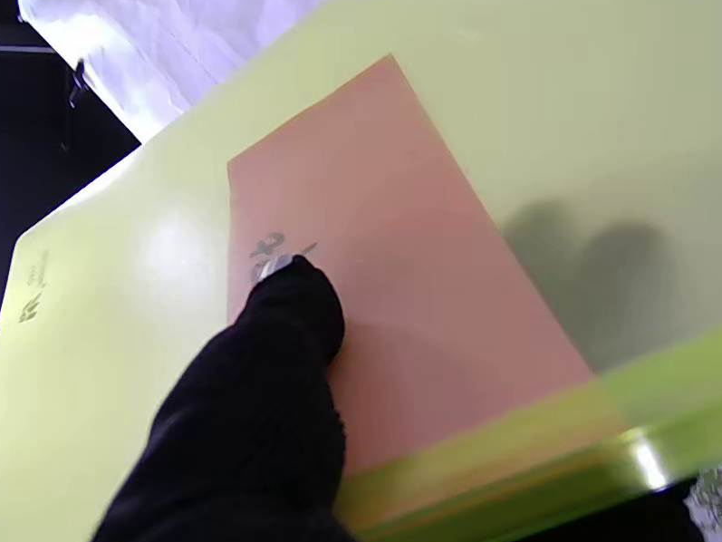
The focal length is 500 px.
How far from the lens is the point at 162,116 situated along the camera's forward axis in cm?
96.2

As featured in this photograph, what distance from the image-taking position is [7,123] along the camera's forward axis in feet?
10.065

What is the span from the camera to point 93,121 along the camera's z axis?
3214 mm

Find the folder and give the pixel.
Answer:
[620,111]

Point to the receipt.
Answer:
[403, 290]

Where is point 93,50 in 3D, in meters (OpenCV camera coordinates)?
(-0.533, -0.439, 1.020)

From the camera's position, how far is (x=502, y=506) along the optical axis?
8.6 cm

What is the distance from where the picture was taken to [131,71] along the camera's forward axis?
3.181 feet

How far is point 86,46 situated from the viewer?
102.8cm

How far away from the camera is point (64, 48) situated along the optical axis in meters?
1.077

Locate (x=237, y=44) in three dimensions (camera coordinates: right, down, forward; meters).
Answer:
(-0.191, -0.351, 0.793)

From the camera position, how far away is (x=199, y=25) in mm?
827
